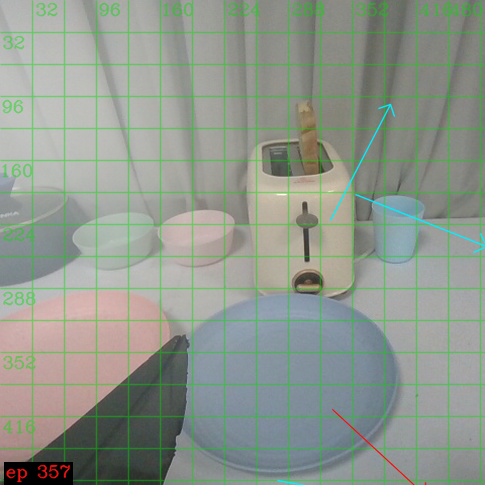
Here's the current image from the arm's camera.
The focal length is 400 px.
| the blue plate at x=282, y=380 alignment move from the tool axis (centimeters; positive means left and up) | [+3.1, -25.9] |
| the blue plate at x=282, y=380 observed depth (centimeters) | 41.7 |
